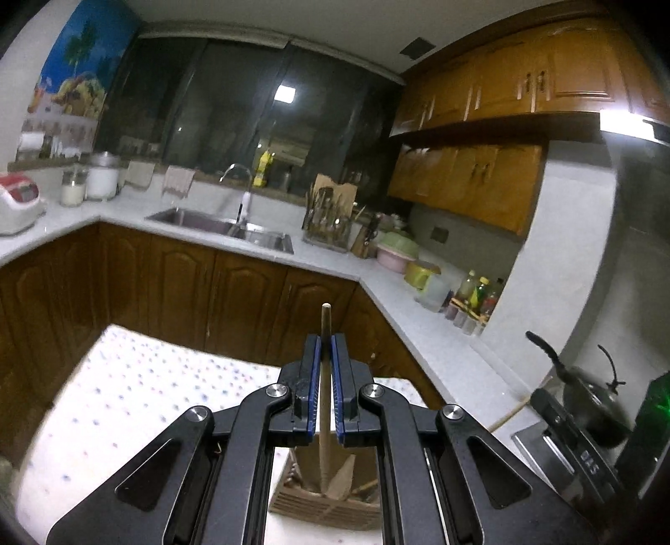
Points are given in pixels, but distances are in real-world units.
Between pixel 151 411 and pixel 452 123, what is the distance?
1472 millimetres

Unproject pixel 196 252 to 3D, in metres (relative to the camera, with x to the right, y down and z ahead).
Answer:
(-0.591, -0.107, 1.103)

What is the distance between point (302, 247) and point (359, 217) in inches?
16.48

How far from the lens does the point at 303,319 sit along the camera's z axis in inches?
52.40

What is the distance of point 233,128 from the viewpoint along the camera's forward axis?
5.039 ft

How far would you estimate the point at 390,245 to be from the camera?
165.1 centimetres

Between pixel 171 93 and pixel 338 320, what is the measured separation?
2.016 metres

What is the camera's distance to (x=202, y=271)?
3.739 ft

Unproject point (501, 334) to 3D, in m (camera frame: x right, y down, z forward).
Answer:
(0.639, 0.210, 0.744)

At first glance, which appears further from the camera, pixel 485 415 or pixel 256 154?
pixel 256 154

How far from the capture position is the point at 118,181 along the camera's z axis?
1.296 metres

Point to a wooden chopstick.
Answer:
[324,402]

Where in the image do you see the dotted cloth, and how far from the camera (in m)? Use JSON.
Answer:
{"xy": [125, 398], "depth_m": 0.312}

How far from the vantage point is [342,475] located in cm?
23.0

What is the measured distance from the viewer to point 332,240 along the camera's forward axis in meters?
1.586

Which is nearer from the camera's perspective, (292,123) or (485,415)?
(485,415)

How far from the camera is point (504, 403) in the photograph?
536 mm

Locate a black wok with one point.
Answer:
[594, 402]

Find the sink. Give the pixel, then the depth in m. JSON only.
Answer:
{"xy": [226, 226], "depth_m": 1.451}

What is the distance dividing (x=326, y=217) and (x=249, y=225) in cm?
48.2

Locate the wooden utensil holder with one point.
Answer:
(328, 503)

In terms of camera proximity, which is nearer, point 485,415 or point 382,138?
point 485,415
